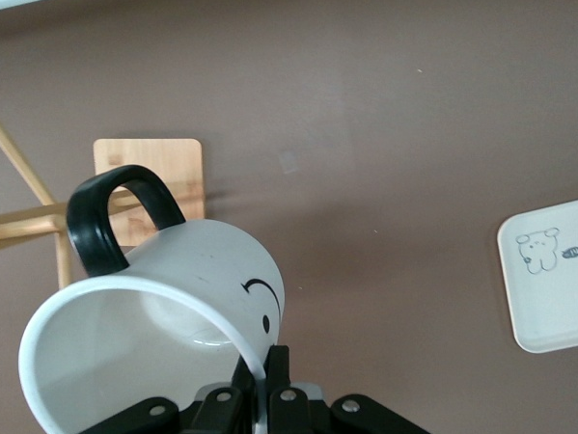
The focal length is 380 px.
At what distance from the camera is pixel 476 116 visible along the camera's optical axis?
51.7 centimetres

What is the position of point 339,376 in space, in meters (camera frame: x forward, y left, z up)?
(0.594, -0.081, -0.257)

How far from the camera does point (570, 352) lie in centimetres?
56.2

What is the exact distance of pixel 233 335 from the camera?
0.130 meters

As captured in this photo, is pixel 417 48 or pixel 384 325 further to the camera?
pixel 384 325

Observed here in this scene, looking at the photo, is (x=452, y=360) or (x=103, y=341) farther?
(x=452, y=360)

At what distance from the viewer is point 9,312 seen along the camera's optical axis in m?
0.614

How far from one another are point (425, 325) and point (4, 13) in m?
0.765

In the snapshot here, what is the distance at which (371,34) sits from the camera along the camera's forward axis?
0.509 meters

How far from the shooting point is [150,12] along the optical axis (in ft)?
1.716

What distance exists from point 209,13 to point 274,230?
1.041 feet

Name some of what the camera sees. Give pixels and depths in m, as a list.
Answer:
- rack (182, 164): 0.547 m
- cup (200, 280): 0.136 m

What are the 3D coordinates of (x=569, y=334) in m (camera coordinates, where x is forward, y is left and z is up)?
(0.555, -0.425, -0.177)

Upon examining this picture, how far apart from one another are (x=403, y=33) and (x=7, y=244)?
508 mm

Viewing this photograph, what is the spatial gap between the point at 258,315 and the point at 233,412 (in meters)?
0.043

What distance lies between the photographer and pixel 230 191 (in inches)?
21.92

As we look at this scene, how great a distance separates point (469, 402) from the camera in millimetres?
586

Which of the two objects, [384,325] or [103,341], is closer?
[103,341]
